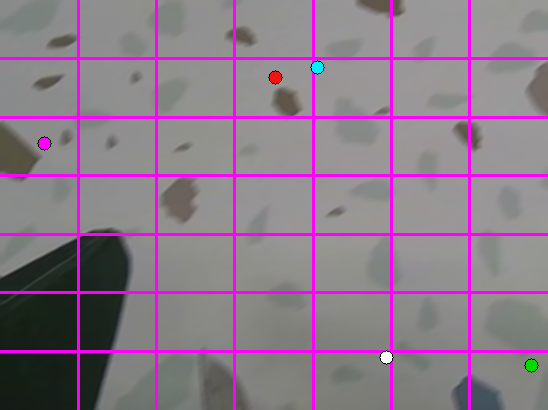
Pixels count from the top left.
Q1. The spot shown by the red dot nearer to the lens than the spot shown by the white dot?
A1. No.

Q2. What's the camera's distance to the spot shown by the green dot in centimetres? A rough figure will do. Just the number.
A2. 20

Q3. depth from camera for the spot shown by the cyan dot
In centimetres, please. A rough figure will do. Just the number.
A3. 27

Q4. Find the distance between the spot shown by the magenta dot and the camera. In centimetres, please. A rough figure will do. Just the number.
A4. 28

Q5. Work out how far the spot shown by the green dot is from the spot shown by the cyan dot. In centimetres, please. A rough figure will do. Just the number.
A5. 13

